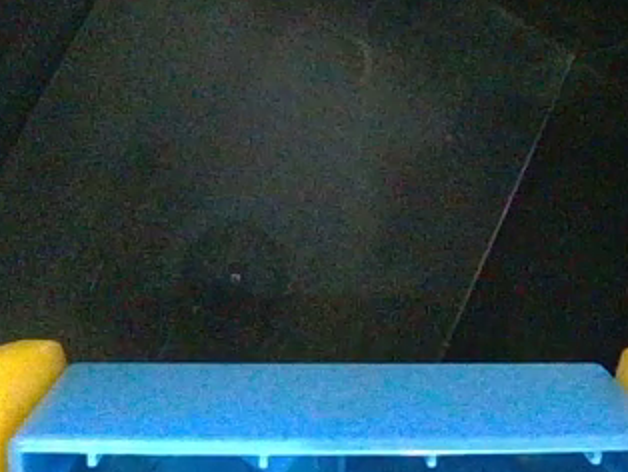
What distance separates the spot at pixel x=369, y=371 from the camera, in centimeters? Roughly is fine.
9

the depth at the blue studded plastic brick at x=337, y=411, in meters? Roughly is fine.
0.08

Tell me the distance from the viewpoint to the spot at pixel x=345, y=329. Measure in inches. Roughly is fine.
7

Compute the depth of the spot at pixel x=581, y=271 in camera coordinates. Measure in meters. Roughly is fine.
0.15

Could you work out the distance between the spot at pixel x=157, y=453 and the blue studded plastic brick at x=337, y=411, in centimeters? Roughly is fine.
2

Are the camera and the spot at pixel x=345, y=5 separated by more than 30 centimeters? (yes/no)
No.

